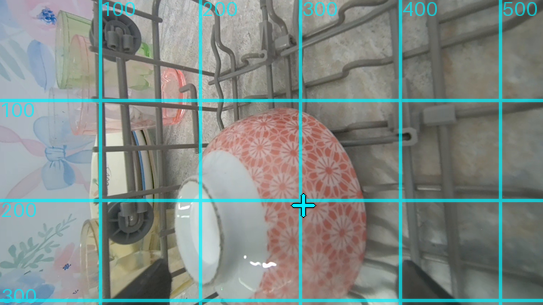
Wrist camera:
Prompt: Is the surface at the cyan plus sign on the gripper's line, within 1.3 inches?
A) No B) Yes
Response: B)

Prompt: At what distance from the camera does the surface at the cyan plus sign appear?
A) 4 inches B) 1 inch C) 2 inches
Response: A)

